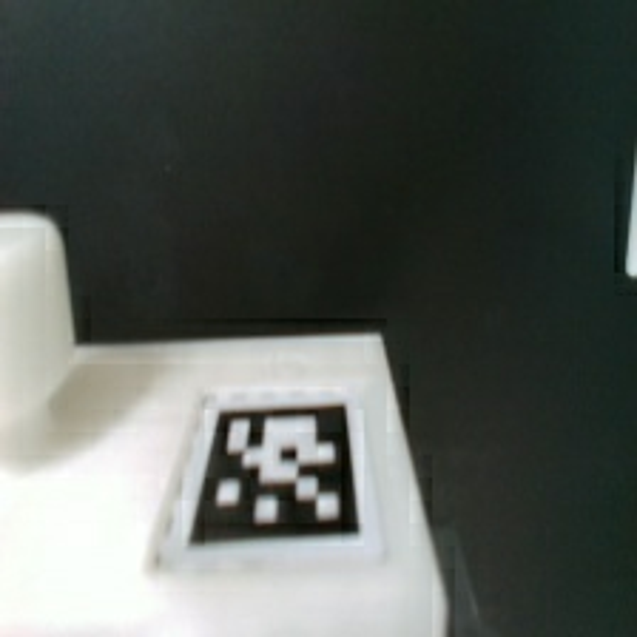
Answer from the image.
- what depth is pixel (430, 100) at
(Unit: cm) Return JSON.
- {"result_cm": 11}
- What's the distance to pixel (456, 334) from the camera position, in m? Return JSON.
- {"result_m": 0.11}
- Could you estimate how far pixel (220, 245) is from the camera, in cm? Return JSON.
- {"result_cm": 11}
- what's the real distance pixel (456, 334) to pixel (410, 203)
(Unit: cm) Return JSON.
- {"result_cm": 2}
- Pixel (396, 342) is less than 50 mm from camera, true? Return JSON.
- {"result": false}
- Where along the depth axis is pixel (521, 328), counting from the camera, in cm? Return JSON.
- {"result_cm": 12}
